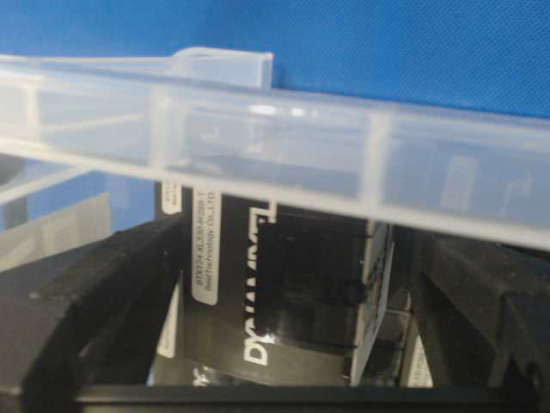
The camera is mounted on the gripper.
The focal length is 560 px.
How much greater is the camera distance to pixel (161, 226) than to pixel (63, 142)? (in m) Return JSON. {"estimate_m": 0.047}
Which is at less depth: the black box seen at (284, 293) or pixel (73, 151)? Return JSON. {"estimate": "pixel (73, 151)"}
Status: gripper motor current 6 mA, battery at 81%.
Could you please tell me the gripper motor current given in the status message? The gripper motor current is 6 mA.
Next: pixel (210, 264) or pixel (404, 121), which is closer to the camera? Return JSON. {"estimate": "pixel (404, 121)"}
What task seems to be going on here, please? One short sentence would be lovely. The gripper seems to be reaching for a printed box in a translucent bin, perhaps to pick it up.
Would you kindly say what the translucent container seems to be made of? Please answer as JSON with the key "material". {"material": "plastic"}
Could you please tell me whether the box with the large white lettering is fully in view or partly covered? It is partly covered, with the translucent rim passing in front of its upper part.
